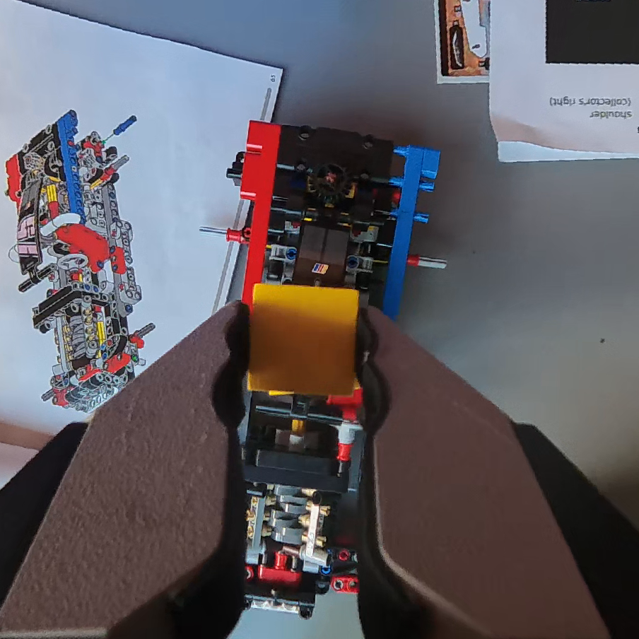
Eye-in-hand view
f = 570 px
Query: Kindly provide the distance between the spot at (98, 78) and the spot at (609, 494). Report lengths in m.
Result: ~0.378 meters
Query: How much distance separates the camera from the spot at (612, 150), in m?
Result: ~0.343 meters
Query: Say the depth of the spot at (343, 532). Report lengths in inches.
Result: ~12.5 inches
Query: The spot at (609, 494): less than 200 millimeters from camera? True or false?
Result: false
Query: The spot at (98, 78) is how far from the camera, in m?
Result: ~0.336 meters
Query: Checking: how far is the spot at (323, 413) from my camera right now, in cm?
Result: ~26.0 centimeters
